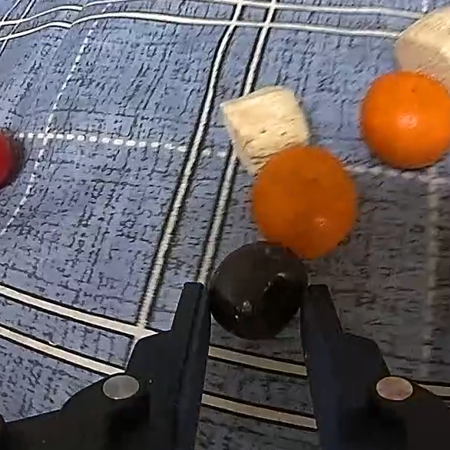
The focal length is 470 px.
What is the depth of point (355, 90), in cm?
17.7
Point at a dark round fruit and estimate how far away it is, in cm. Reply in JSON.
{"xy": [259, 290], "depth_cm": 11.5}
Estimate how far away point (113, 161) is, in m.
0.179
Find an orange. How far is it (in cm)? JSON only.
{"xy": [304, 202], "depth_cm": 12.9}
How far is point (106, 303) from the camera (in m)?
0.147
